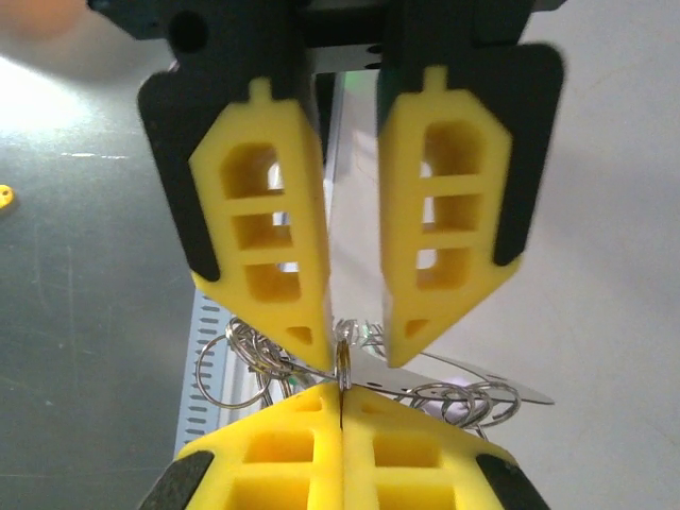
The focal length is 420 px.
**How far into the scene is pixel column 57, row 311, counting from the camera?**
16.5in

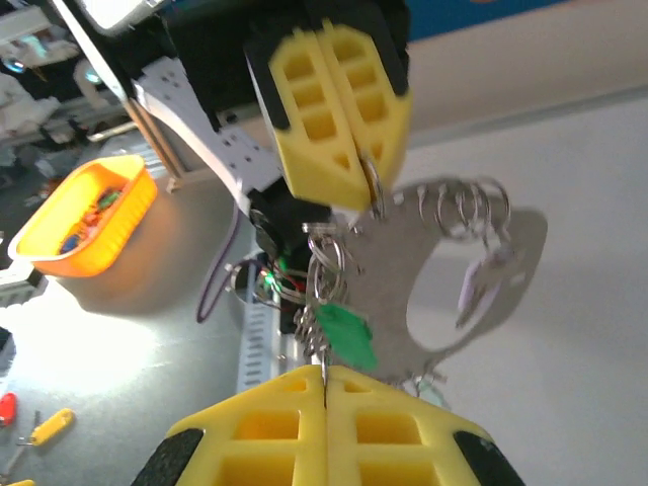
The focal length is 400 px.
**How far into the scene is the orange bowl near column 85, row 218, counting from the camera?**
28.5in

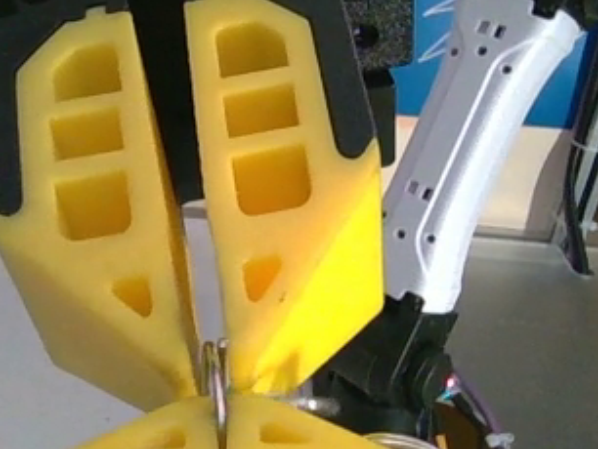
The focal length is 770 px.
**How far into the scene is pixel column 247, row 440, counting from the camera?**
3.2in

